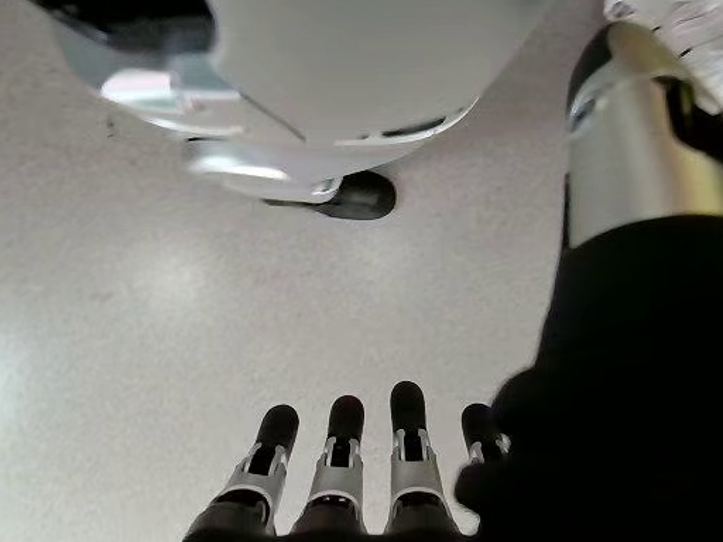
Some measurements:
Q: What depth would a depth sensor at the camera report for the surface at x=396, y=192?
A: About 577mm
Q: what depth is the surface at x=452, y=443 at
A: About 607mm
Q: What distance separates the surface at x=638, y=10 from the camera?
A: About 542mm
